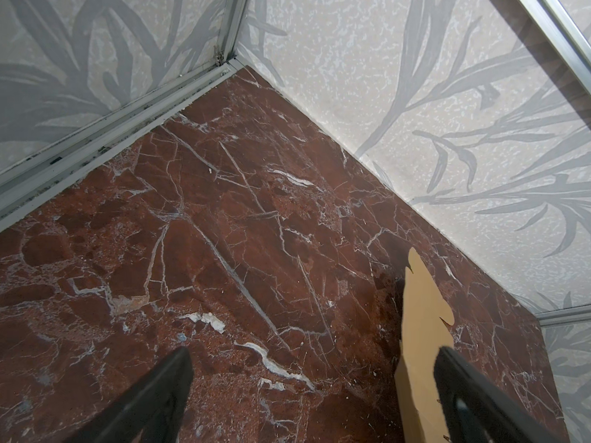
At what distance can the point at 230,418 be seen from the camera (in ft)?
0.936

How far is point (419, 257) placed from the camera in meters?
0.555

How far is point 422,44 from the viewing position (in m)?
0.456

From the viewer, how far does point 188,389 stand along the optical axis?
99 millimetres

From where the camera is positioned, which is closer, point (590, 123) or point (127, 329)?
point (127, 329)

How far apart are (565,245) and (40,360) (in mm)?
1003

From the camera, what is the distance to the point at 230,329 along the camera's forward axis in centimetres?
32.4

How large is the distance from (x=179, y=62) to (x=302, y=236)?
15.64 inches

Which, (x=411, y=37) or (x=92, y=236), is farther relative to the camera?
(x=411, y=37)

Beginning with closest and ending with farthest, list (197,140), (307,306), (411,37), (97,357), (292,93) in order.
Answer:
(97,357), (307,306), (197,140), (411,37), (292,93)

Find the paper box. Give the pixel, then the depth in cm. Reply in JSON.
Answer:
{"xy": [420, 314], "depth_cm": 46.1}

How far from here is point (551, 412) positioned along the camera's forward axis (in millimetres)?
574

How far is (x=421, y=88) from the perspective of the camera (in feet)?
1.650

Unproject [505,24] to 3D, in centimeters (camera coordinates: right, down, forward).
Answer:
(35.6, -31.2, 39.4)

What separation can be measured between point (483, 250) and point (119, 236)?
0.862 m

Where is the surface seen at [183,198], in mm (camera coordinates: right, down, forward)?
(-158, -31, 369)

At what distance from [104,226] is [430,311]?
1.815 ft

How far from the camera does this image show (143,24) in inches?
14.80
